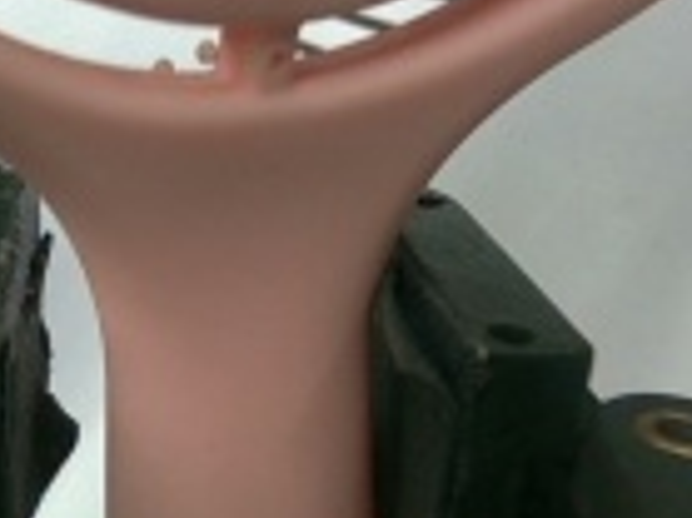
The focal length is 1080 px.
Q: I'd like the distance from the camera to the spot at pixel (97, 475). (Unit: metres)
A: It's about 0.19 metres away.
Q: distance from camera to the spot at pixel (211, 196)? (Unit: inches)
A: It's 3 inches away.
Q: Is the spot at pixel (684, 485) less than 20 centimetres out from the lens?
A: yes
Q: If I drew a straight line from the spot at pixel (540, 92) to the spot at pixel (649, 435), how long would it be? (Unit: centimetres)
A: About 14 centimetres apart.
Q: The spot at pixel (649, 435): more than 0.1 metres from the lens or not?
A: no
